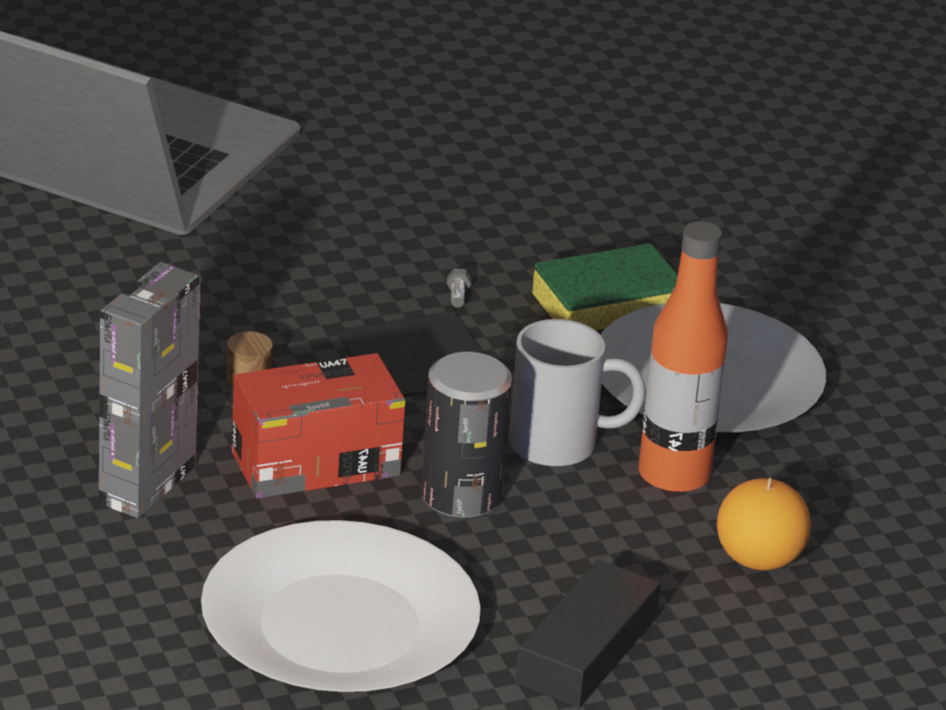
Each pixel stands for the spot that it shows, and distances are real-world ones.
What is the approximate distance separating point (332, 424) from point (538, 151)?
1.936ft

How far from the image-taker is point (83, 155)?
3.170m

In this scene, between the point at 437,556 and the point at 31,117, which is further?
the point at 31,117

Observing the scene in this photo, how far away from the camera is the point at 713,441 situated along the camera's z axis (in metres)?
2.915

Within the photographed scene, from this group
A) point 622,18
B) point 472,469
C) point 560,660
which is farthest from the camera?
point 622,18

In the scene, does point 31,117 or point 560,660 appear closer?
point 560,660

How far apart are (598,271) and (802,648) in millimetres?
503

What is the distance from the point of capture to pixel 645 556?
2.843 metres

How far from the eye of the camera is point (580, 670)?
2660mm

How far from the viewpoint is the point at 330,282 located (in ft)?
10.334

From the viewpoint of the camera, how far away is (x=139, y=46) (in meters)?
3.484

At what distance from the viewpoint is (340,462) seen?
288.3 cm

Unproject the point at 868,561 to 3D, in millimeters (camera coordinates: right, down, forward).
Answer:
(316, 165, 2856)

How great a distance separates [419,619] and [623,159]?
2.452 feet

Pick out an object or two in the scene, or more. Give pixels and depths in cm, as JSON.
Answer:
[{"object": "bolt", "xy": [458, 285], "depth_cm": 313.1}, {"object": "box", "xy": [317, 425], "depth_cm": 285.4}]

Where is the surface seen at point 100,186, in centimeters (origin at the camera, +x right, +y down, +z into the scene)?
(-33.3, -15.1, 319.7)

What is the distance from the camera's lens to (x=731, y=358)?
10.112 feet

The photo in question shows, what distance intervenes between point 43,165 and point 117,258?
0.403ft
